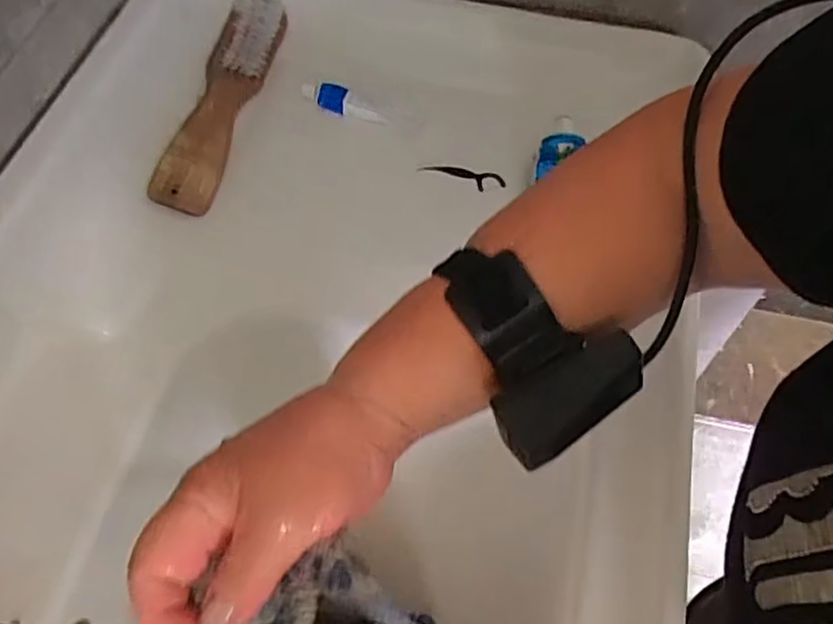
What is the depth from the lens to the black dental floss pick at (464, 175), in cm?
55.5
